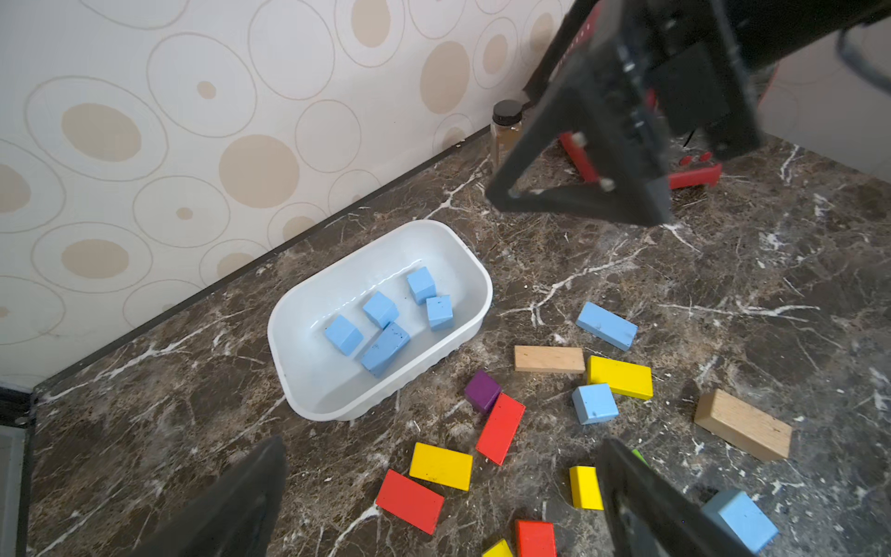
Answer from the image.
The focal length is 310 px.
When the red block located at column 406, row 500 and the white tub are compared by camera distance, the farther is the white tub.
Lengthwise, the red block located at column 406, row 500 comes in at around 6 centimeters.
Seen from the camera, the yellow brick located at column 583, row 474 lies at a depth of 28 centimeters.
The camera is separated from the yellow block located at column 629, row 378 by 33 centimeters.
